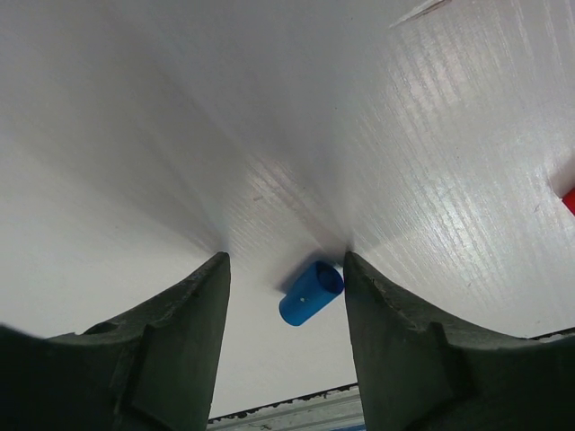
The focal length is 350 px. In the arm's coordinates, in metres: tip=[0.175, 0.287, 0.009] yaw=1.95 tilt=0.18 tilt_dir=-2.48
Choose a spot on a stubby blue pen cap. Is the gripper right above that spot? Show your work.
Stubby blue pen cap: pixel (318, 286)
Going straight down, the gripper lands at: (286, 253)
Offset right in the image ≈ 0.015 m
Offset up in the image ≈ -0.009 m
Image right, in the arm's axes = (cos(yaw), sin(yaw)) = (cos(1.95), sin(1.95)) = (-0.370, 0.929)
Image up, in the arm's axes = (-sin(yaw), cos(yaw)) = (-0.929, -0.370)
Move = offset right * image right + offset up * image up = 0.015 * (-0.370, 0.929) + (-0.009) * (-0.929, -0.370) = (0.003, 0.017) m
New position = tip + move = (0.175, 0.287) + (0.003, 0.017) = (0.178, 0.304) m
Distance to move = sqrt(0.003^2 + 0.017^2) = 0.017 m
Lined up (within 0.02 m)? 0.017 < 0.02, so yes
